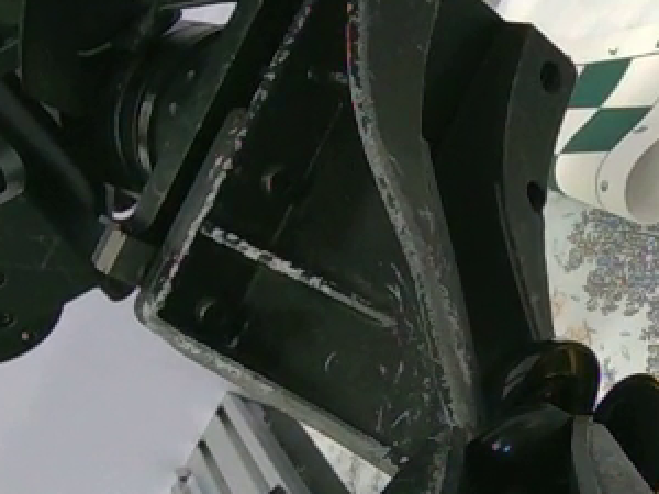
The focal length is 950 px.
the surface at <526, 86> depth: 22.3 centimeters
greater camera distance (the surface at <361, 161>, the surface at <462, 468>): the surface at <361, 161>
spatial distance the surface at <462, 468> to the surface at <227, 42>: 12.0 centimeters
